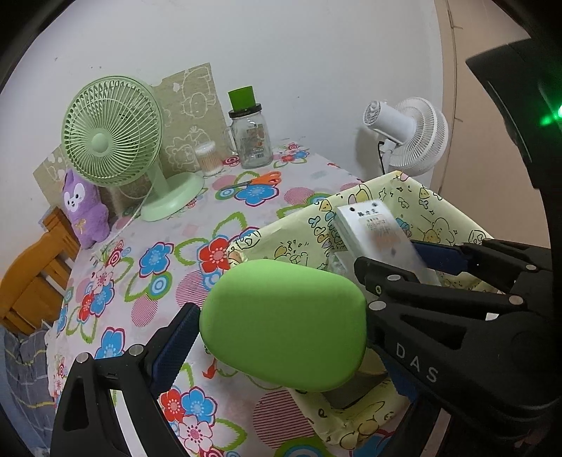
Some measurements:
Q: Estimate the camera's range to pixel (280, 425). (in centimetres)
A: 14.3 cm
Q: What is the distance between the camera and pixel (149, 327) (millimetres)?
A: 232 mm
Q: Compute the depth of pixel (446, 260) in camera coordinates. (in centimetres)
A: 11.5 cm
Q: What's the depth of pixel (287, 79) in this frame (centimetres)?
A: 48.0 cm
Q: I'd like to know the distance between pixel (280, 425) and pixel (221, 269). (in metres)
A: 0.205 m
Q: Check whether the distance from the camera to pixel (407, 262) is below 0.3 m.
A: yes
